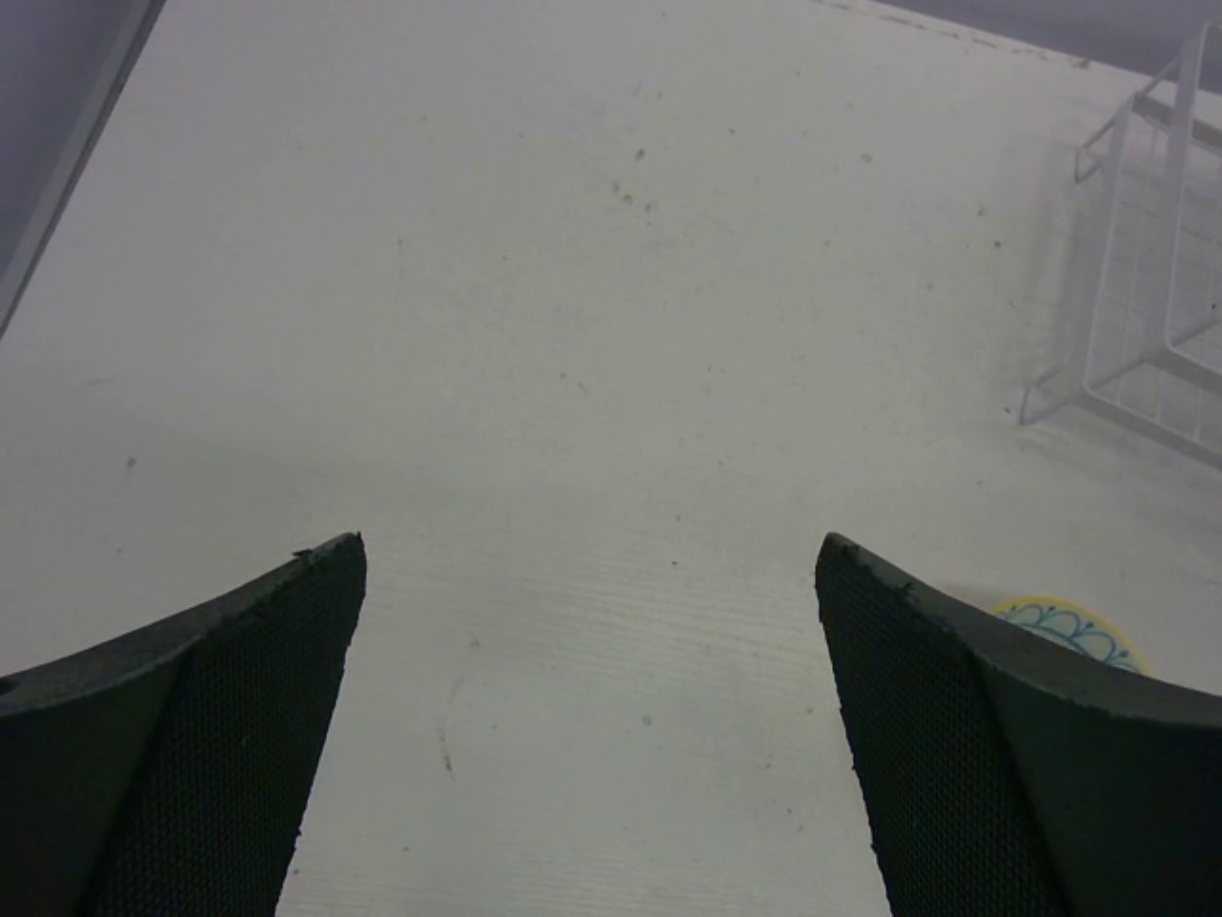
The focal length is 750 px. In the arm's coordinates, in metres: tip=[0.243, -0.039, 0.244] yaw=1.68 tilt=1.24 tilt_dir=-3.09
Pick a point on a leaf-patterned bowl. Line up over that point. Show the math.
Leaf-patterned bowl: pixel (1062, 621)
Spot straight below the gripper: (522, 695)
Offset right in the picture ≈ 0.267 m
Offset up in the picture ≈ 0.035 m
Picture right, in the arm's axes = (cos(yaw), sin(yaw)) = (cos(1.68), sin(1.68)) = (-0.109, 0.994)
Picture up, in the arm's axes = (-sin(yaw), cos(yaw)) = (-0.994, -0.109)
Move = offset right * picture right + offset up * picture up = 0.267 * (-0.109, 0.994) + 0.035 * (-0.994, -0.109) = (-0.064, 0.262) m
Goal = tip + move = (0.243, -0.039) + (-0.064, 0.262) = (0.179, 0.223) m
Distance to move = sqrt((-0.064)^2 + 0.262^2) = 0.270 m
Lined up before moving (within 0.02 m)? 0.270 >= 0.02, so no
